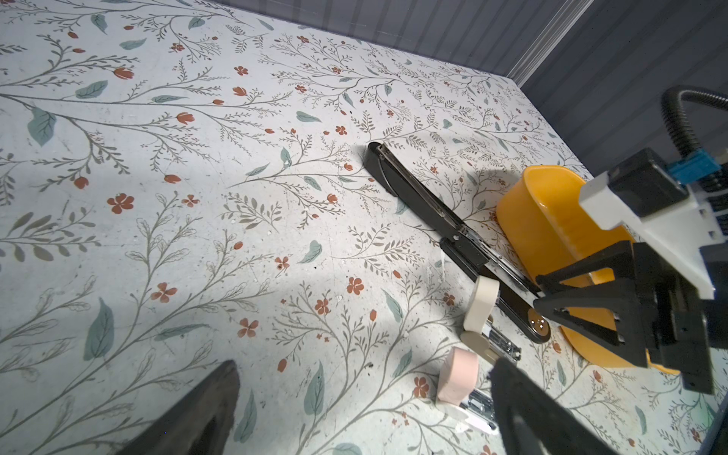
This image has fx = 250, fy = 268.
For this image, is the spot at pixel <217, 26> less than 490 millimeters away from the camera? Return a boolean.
True
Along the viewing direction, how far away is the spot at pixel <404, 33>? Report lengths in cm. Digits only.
55.8
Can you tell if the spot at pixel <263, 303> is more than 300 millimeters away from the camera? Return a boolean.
False
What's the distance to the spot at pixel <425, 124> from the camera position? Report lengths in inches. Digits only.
16.8
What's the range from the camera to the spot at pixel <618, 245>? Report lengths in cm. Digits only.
22.9
